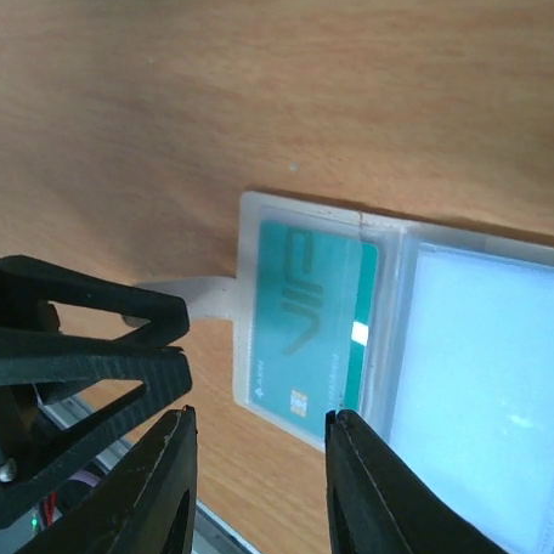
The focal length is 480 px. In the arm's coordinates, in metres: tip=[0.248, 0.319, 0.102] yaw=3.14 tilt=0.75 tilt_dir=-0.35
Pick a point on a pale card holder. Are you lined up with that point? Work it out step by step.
Pale card holder: at (489, 354)
Where the gripper would land if lowered straight down: (430, 327)
Offset right in the image ≈ 0.018 m
Offset up in the image ≈ -0.005 m
Image right, in the arm's axes = (cos(yaw), sin(yaw)) = (cos(3.14), sin(3.14)) = (-1.000, 0.002)
Image up, in the arm's axes = (-sin(yaw), cos(yaw)) = (-0.002, -1.000)
Move = offset right × image right + offset up × image up = 0.018 × (-1.000, 0.002) + (-0.005) × (-0.002, -1.000) = (-0.018, 0.005) m
Target = tip + move = (0.248, 0.319) + (-0.018, 0.005) = (0.230, 0.324) m
Distance to move = √((-0.018)² + 0.005²) = 0.019 m
Lined up (within 0.02 m)? 0.019 < 0.02, so yes
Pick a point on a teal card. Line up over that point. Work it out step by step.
Teal card: at (316, 275)
Where the gripper would land if lowered straight down: (430, 327)
Offset right in the image ≈ -0.047 m
Offset up in the image ≈ 0.010 m
Image right, in the arm's axes = (cos(yaw), sin(yaw)) = (cos(3.14), sin(3.14)) = (-1.000, 0.002)
Image up, in the arm's axes = (-sin(yaw), cos(yaw)) = (-0.002, -1.000)
Move = offset right × image right + offset up × image up = -0.047 × (-1.000, 0.002) + 0.010 × (-0.002, -1.000) = (0.047, -0.010) m
Target = tip + move = (0.248, 0.319) + (0.047, -0.010) = (0.295, 0.309) m
Distance to move = √(0.047² + (-0.010)²) = 0.048 m
Lined up before moving (within 0.02 m)? 0.048 ≥ 0.02, so no
